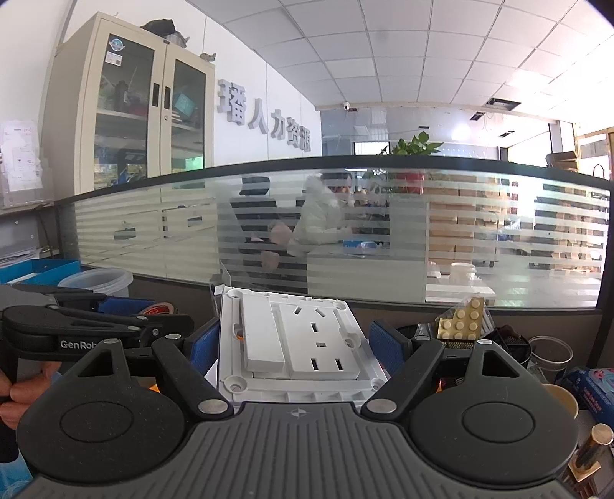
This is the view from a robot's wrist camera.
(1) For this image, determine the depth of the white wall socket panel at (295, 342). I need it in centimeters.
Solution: About 12.0 cm from the camera.
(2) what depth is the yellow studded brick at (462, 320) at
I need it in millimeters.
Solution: About 361 mm from the camera.
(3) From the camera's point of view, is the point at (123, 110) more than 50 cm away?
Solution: yep
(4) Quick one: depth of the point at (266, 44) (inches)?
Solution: Estimated at 93.3 in.
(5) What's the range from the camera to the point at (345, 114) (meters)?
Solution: Approximately 4.586 m.
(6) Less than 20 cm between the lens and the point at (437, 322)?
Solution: nope
